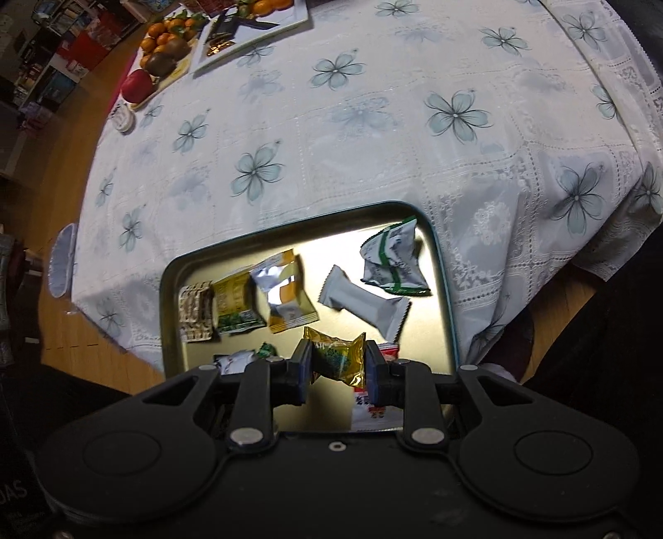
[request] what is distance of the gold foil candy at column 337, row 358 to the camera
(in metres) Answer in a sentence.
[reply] From where the picture was taken, the gold foil candy at column 337, row 358 is about 0.140 m away.
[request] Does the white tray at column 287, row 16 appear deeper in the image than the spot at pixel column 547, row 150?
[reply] Yes
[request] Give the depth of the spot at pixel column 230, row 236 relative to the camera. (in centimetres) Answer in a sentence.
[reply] Measured from the camera, the spot at pixel column 230, row 236 is 35.2 cm away.
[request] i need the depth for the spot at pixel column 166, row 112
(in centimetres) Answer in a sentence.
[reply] The range from the camera to the spot at pixel column 166, row 112 is 46.8 cm.
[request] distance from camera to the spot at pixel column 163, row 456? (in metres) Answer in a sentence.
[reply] The spot at pixel column 163, row 456 appears at a camera distance of 0.044 m.
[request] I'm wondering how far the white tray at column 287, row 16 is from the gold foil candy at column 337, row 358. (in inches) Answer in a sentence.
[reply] The straight-line distance between the gold foil candy at column 337, row 358 and the white tray at column 287, row 16 is 23.7 in.
